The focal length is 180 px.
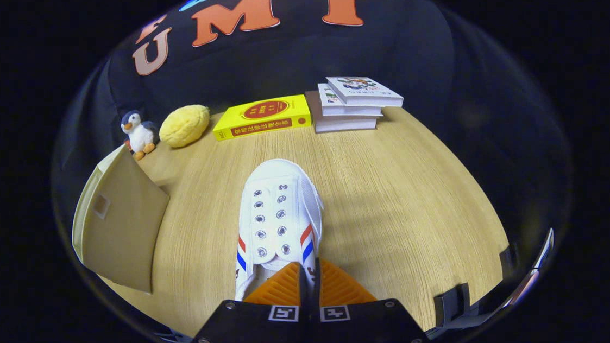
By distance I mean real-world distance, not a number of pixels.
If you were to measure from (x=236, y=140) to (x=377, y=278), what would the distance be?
0.457m

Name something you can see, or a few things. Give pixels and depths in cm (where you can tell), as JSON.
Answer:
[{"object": "black bracket", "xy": [452, 304]}, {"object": "beige storage box", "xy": [120, 223]}, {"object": "penguin toy", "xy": [138, 132]}, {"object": "white canvas shoe", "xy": [278, 213], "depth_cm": 15.0}, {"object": "wooden table", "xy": [391, 202], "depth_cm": 24.4}, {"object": "yellow plush", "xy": [184, 125], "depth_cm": 41.2}]

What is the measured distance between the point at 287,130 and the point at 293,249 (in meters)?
0.375

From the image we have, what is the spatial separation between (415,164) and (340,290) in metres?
0.308

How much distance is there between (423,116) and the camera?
2.316 feet

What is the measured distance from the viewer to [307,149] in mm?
373

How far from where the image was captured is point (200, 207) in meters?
0.282

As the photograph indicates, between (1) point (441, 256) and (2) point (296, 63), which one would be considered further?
(2) point (296, 63)

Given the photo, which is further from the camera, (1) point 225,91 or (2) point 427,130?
(1) point 225,91

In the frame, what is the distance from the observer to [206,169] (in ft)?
1.198

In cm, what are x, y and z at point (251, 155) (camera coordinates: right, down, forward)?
(-11.9, -4.2, 38.2)

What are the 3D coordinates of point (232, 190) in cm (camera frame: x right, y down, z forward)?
(-13.3, 3.8, 30.6)

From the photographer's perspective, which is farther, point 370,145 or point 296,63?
point 296,63

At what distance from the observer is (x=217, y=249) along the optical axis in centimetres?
21.5

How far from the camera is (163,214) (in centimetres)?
27.1

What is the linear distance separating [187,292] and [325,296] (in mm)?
229

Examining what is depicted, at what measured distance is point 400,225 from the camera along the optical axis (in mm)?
213

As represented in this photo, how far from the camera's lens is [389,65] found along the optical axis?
54.7 cm
